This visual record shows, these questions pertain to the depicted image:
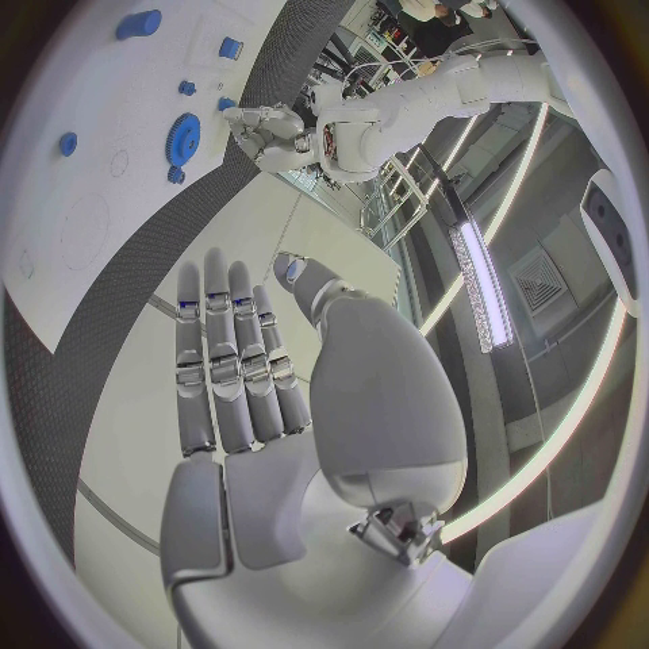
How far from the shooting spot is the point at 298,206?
1246 millimetres

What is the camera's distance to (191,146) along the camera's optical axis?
167 millimetres

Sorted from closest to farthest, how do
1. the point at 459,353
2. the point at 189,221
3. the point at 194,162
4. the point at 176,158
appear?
the point at 176,158, the point at 194,162, the point at 189,221, the point at 459,353

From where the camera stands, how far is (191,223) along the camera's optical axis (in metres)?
0.321

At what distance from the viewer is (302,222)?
4.170 ft

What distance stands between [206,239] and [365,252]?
3.966 ft

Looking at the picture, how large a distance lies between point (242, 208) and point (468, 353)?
2599 millimetres

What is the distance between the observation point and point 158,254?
0.243 meters

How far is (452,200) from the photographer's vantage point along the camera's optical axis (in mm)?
517

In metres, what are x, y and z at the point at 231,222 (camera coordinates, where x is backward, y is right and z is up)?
(-1.170, -0.626, 0.600)

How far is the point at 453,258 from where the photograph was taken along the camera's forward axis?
1.999 m

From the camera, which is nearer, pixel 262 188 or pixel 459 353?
pixel 262 188

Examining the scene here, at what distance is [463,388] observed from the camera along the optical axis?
1697 millimetres

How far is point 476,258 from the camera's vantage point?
458mm

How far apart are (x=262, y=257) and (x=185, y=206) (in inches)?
40.60

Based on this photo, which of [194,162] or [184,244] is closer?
[194,162]

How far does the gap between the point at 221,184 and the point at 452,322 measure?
2.622 meters

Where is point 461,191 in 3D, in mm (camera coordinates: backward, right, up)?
(-2205, 2443, 1818)

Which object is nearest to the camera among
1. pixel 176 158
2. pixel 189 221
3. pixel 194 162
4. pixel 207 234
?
pixel 176 158

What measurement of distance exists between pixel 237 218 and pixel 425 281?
254.8 cm

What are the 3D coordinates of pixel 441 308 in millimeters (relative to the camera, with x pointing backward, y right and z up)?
(-1392, 1090, 113)

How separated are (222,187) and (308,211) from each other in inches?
38.68

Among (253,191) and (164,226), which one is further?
(253,191)
